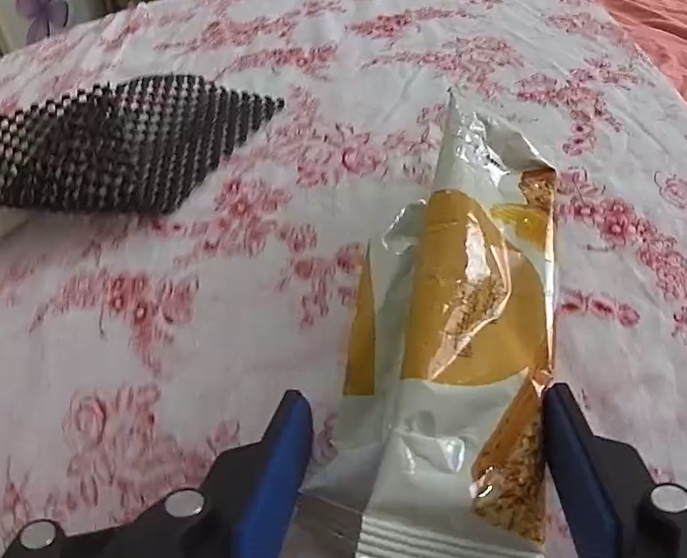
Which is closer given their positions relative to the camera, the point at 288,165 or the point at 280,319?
the point at 280,319

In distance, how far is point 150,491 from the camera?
12.4 centimetres

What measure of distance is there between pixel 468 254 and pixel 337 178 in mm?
85

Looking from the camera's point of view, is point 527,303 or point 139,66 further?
point 139,66

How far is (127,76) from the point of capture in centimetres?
27.7

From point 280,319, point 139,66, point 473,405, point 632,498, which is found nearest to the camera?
point 632,498

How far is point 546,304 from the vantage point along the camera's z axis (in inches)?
4.54

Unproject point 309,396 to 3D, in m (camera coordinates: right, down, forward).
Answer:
(-0.009, 0.031, 0.135)

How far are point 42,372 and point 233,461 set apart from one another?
103mm

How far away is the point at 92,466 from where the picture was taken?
0.130 meters

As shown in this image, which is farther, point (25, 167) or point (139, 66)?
point (139, 66)

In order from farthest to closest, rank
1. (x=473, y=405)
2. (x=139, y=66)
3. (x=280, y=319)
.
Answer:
(x=139, y=66) → (x=280, y=319) → (x=473, y=405)

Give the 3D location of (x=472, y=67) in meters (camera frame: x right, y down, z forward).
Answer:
(0.058, -0.099, 0.226)

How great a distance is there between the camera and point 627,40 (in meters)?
0.234

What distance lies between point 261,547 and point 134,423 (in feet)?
0.253

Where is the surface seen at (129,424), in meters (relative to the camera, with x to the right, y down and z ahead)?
(-0.062, 0.041, 0.138)

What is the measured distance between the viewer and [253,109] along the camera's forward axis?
0.731ft

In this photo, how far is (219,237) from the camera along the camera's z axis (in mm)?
177

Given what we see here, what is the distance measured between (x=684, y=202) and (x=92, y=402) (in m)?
0.209

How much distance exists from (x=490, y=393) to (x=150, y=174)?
0.151 meters

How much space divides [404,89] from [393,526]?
18.4 cm

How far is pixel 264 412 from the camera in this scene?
13.4 centimetres

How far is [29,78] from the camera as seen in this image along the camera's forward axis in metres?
0.322
